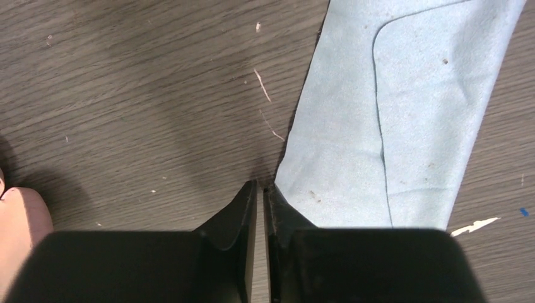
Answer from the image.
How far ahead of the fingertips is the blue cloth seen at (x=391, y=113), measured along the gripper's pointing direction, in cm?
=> The blue cloth seen at (x=391, y=113) is 1.8cm ahead.
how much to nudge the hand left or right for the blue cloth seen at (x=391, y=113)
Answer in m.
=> 0.065m right, more or less.
